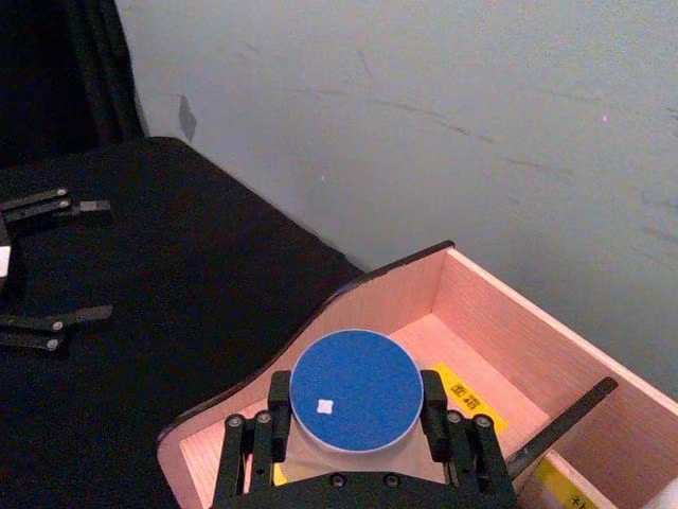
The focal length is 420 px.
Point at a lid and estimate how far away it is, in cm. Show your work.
Location: (357, 389)
Edge pixels: (289, 391), (423, 391)
Apparent size = 423 - 289 = 134 px
True size ≈ 4.6 cm
Depth = focal length · true size / apparent size = 420 · 4.6 / 134 = 14.4 cm
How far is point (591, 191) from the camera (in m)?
0.24
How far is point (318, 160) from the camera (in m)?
0.44
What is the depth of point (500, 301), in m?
0.23
